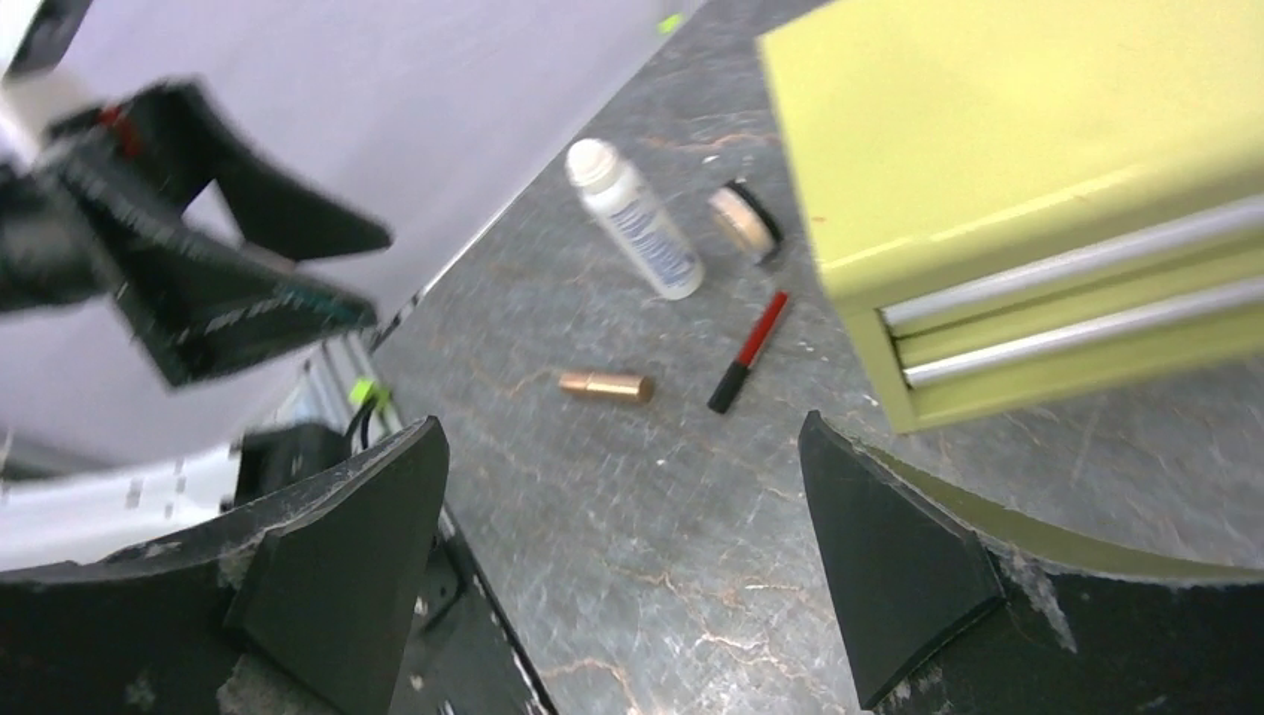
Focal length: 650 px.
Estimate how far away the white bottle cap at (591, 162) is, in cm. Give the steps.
True span ≈ 3.2 cm
Endpoints: (585, 188), (597, 140)
Span in the image = √((597 - 585)² + (188 - 140)²) = 49 px
Distance from the camera = focal length × true span / span in the image = 650 × 3.2 / 49 = 42.4 cm
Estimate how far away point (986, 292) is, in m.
0.272
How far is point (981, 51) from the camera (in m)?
0.254
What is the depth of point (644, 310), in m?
0.542
